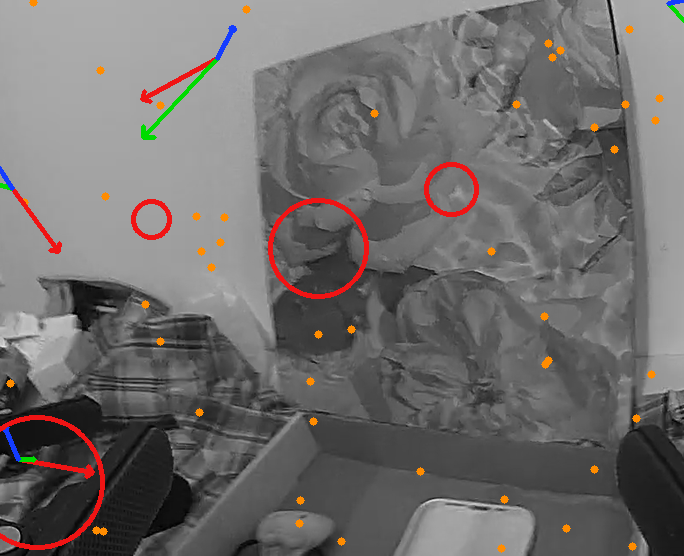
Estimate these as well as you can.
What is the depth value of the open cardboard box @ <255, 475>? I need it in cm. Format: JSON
{"answer_cm": 33.3}
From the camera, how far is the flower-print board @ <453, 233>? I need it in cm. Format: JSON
{"answer_cm": 35.5}
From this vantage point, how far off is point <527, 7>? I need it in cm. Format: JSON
{"answer_cm": 29.9}
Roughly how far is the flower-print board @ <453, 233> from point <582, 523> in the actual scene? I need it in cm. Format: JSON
{"answer_cm": 20.7}
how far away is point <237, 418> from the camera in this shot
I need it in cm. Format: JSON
{"answer_cm": 41.8}
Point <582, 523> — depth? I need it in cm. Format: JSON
{"answer_cm": 25.9}
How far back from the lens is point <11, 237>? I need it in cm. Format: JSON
{"answer_cm": 85.8}
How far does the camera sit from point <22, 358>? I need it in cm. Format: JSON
{"answer_cm": 53.0}
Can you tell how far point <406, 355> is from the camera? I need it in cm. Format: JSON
{"answer_cm": 39.1}
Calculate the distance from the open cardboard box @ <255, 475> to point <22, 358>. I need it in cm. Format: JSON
{"answer_cm": 37.1}
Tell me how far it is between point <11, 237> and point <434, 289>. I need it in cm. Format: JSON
{"answer_cm": 84.9}
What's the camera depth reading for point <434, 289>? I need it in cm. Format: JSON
{"answer_cm": 37.0}
